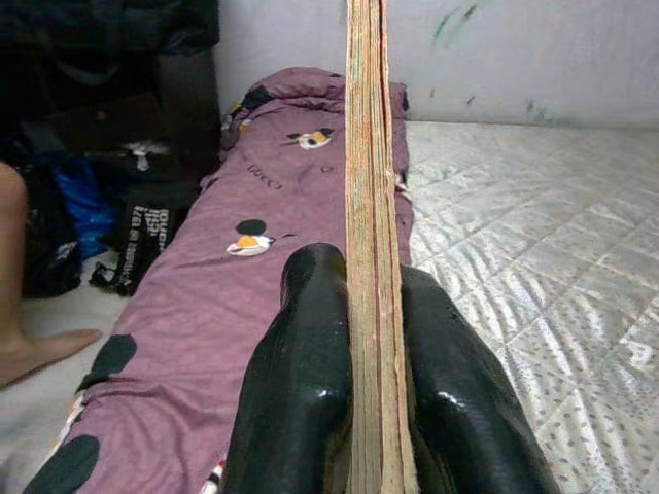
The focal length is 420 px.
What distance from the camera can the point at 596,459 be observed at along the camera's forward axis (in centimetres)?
44.5

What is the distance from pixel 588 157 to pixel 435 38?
0.548 m

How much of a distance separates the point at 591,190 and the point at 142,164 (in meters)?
1.115

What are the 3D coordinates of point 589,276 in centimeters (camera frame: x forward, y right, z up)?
(69.9, 43.3, -5.0)

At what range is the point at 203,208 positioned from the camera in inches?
33.50

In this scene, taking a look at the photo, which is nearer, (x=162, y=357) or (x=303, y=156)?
(x=162, y=357)

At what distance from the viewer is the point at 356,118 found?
10.7 cm

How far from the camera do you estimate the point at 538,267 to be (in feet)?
2.356

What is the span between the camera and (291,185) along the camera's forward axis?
90.8cm

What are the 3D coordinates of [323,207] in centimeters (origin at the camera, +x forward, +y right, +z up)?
(83.4, -1.5, 7.8)

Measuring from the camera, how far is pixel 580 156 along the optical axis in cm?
112.1

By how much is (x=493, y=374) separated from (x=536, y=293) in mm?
674

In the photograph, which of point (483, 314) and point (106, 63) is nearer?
point (483, 314)

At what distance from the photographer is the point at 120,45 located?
0.883m

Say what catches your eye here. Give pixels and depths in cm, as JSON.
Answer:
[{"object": "book", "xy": [366, 206], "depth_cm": 9.0}]

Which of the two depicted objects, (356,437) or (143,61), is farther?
(143,61)

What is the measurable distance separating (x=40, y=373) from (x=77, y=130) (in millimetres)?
600

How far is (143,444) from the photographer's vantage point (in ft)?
1.413
